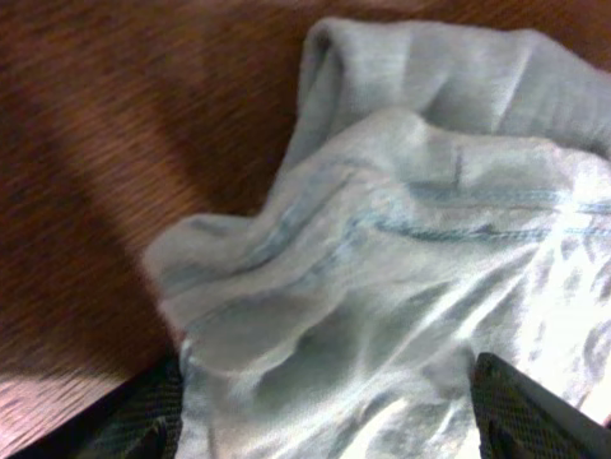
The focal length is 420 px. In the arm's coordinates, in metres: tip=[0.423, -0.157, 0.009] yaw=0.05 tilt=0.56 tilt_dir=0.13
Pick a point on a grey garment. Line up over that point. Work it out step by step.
Grey garment: pixel (443, 242)
Going straight down, the gripper lands at: (325, 377)
Gap right in the picture ~ 0.027 m
Gap up in the picture ~ 0.030 m
Picture right, in the arm's axes = (cos(yaw), sin(yaw)) = (cos(0.05), sin(0.05)) = (0.999, 0.050)
Picture up, in the arm's axes = (-sin(yaw), cos(yaw)) = (-0.050, 0.999)
Move = gap right * picture right + gap up * picture up = 0.027 * (0.999, 0.050) + 0.030 * (-0.050, 0.999) = (0.025, 0.031) m
New position = tip + move = (0.423, -0.157) + (0.025, 0.031) = (0.448, -0.126) m
Length of the move = sqrt(0.025**2 + 0.031**2) = 0.040 m
Already lined up (within 0.02 m)? 0.040 >= 0.02, so no
